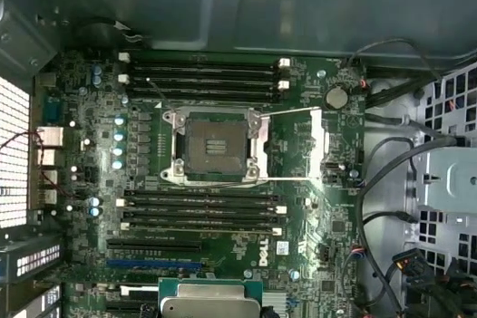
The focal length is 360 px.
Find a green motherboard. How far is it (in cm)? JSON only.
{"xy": [186, 168], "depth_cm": 34.3}
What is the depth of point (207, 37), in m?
0.32
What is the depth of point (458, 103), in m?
0.31
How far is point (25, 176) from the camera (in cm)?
30.7
